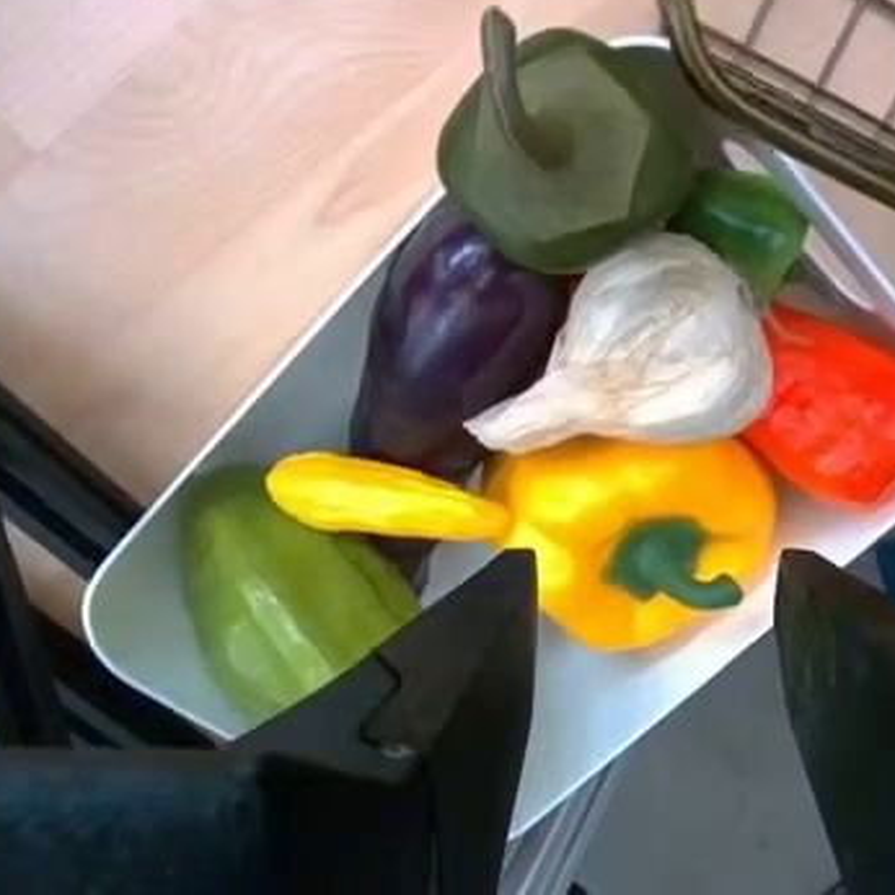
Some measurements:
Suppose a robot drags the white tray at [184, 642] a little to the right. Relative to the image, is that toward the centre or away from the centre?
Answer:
Toward the centre
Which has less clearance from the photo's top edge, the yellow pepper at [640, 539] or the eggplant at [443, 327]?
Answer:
The eggplant
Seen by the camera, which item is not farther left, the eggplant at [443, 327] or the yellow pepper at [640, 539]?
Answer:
The yellow pepper
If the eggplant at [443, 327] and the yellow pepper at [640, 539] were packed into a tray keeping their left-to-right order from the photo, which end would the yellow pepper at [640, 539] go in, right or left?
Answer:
Right
